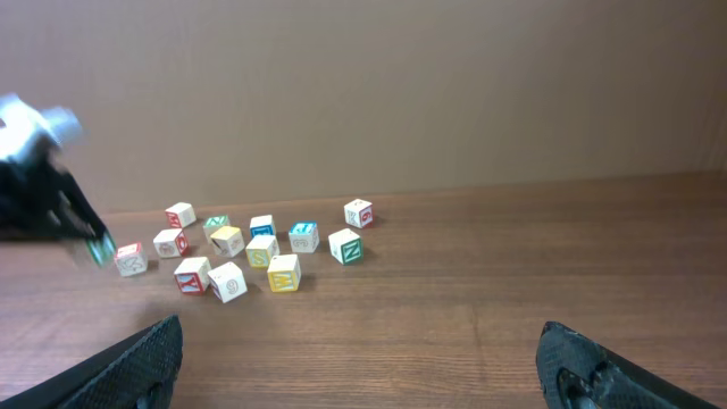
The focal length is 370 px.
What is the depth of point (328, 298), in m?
0.40
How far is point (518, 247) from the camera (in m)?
0.45
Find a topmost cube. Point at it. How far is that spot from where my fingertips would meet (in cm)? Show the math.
Where the fingertips would meet: at (359, 339), depth ≈ 9.5 cm
Topmost cube: at (359, 209), depth ≈ 52.5 cm
Ahead = object depth − fingertip depth = 52.5 − 9.5 = 43.0 cm
Right of the fingertips ≈ 0.0 cm
Down from the fingertips ≈ -2.7 cm
Total distance = √(ahead² + right² + down²) = √(43.0² + 0.0² + (-2.7)²) = 43.1 cm
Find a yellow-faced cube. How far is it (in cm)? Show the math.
Position in the image: (284, 270)
Edge pixels: (283, 256), (283, 291)
Size in pixels = 291 − 256 = 35 px
True size ≈ 4.0 cm
Depth = focal length × true size ÷ size in pixels = 370 × 4.0 ÷ 35 = 42.3 cm
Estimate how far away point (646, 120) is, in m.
0.56
